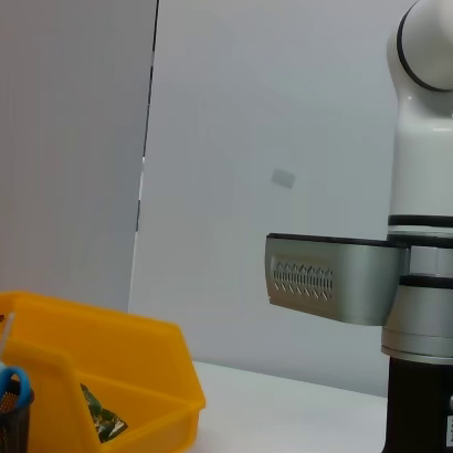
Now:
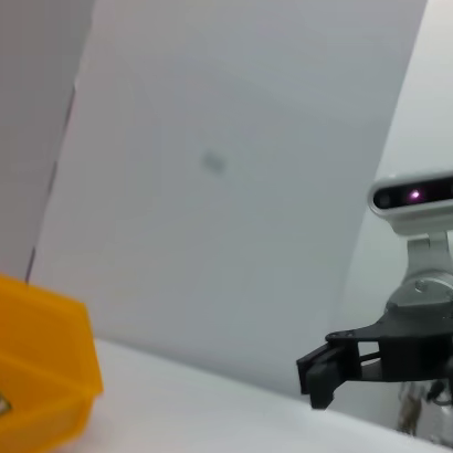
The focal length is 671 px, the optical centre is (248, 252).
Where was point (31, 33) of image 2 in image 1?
[103, 89]
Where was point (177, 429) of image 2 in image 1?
[282, 436]
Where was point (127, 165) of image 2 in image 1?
[205, 194]
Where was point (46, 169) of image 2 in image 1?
[133, 210]
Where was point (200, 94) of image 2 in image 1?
[263, 117]
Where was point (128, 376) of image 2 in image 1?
[231, 392]
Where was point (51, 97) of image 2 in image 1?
[128, 144]
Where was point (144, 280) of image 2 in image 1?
[234, 300]
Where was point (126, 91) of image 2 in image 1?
[195, 126]
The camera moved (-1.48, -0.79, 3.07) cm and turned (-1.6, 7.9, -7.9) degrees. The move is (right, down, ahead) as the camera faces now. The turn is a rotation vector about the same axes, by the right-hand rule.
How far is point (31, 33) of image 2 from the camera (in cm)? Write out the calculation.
In image 1: (103, 89)
Lens distortion: small
With the camera's turn undone = (103, 89) rotated by (1.6, -7.9, 7.9) degrees = (28, 36)
Disparity in x = 28 - 31 = -3 px, too small to triangulate
Estimated depth ≈ 72.7 cm
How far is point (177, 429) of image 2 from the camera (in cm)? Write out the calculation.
In image 1: (282, 436)
Lens distortion: small
With the camera's turn undone = (282, 436) rotated by (1.6, -7.9, 7.9) degrees = (165, 413)
Disparity in y = 413 - 429 = -16 px
Pixels from centre = 413 - 252 = 161 px
Depth = (focal length * move down - pixels from centre * move ahead) / disparity = (671 * (-0.79) - 161 * 3.07) / (-16) = (-530.09 - 494.27) / (-16) = -1024.36 / (-16) = 64.0 cm
